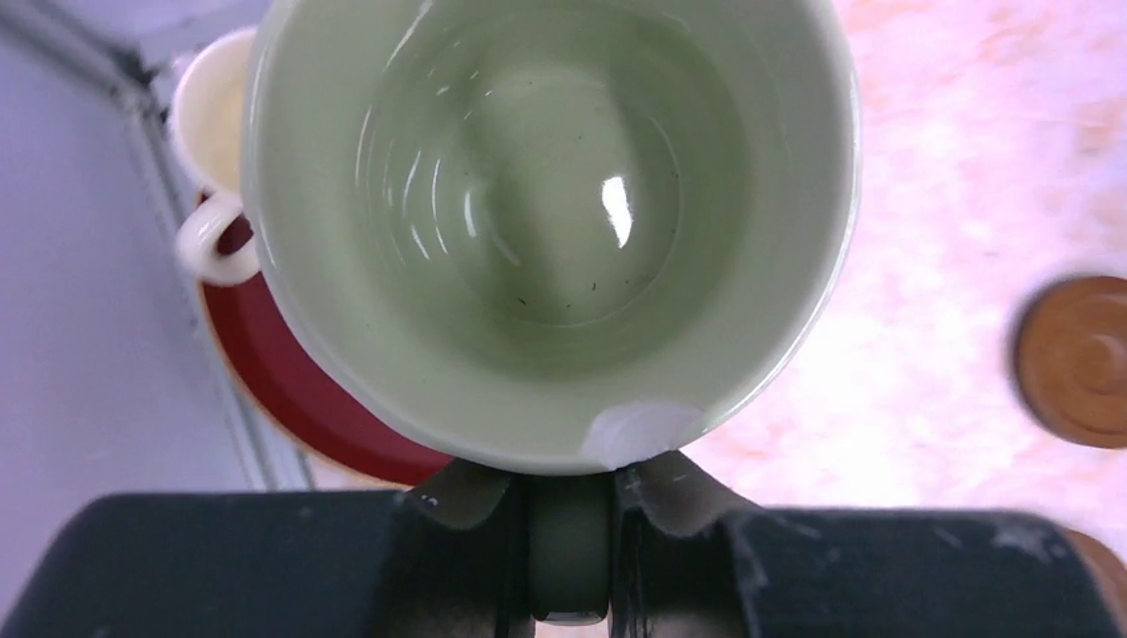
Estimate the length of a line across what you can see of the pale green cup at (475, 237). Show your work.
Physical span ≈ 8.7 cm
Edges: (255, 237), (847, 237)
Span in pixels = 847 - 255 = 592 px
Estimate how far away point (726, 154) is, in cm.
11.8
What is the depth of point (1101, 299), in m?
0.363
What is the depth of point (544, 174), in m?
0.147
